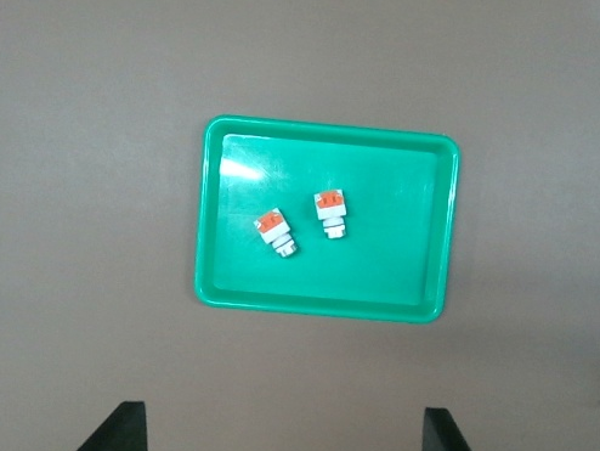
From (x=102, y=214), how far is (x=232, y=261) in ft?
0.619

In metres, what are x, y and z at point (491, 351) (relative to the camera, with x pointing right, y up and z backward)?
(0.276, -0.182, -0.657)

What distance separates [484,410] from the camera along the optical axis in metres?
0.661

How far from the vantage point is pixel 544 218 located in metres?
0.650

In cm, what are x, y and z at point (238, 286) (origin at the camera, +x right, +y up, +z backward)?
(-8.5, -8.5, -65.7)

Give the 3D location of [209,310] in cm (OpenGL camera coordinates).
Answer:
(-12.6, -12.0, -65.8)

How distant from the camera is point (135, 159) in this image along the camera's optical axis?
2.137 feet

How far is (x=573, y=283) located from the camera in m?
0.653

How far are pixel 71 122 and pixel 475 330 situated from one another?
24.75 inches

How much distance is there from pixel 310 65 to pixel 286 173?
0.148m

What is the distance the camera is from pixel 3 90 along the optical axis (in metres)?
0.649

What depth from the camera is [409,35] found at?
64.3cm

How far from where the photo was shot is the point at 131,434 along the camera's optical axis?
137mm

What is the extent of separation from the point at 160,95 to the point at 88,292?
0.289 m

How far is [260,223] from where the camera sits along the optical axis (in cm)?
62.6

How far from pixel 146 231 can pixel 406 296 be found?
37.2 cm

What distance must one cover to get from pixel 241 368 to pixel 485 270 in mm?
373

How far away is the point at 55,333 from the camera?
66.0 centimetres
